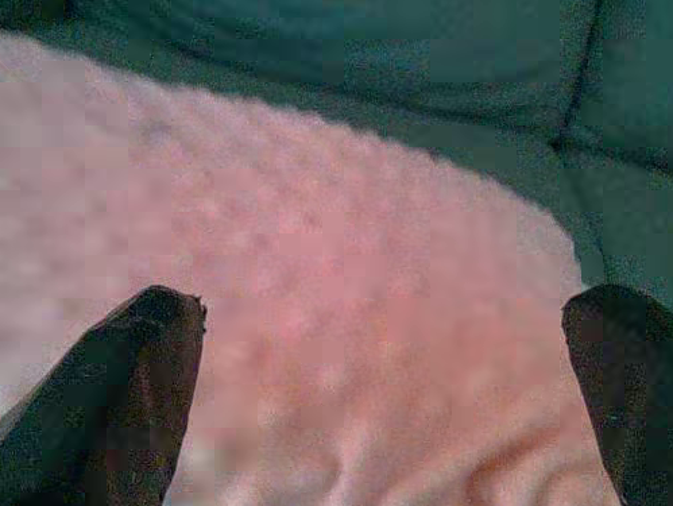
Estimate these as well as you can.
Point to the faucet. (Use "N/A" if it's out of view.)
N/A
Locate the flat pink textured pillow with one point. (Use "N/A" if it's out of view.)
[318, 359]
